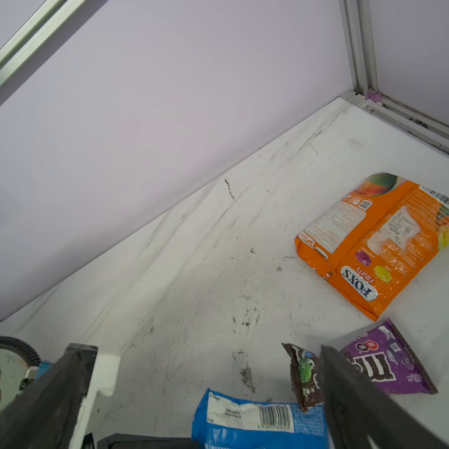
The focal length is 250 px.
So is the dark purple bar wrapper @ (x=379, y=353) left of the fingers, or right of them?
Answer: Right
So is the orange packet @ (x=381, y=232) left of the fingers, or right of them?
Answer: Right
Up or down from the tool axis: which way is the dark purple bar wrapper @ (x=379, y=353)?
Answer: Down
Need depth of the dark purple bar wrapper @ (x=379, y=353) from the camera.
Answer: 24.0 centimetres
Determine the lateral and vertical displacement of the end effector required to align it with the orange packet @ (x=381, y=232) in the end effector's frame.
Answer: 21.2 centimetres right, then 5.6 centimetres down
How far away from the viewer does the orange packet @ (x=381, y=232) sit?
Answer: 28.5 centimetres
